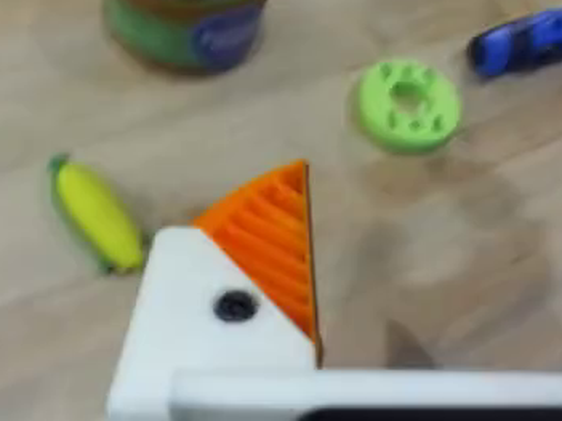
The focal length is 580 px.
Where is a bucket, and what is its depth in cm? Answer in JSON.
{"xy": [181, 31], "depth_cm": 42.0}
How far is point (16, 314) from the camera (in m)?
0.362
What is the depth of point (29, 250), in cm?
38.4
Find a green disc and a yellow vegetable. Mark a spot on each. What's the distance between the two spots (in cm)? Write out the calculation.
Green disc: at (409, 103), depth ≈ 51.1 cm
Yellow vegetable: at (93, 212), depth ≈ 37.8 cm
Offset across the image ≈ 24.2 cm
Depth offset = 51.1 - 37.8 = 13.3 cm
Distance = √(offset across the image² + depth offset²) = √(24.2² + 13.3²) = 27.6 cm
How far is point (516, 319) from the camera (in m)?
0.428
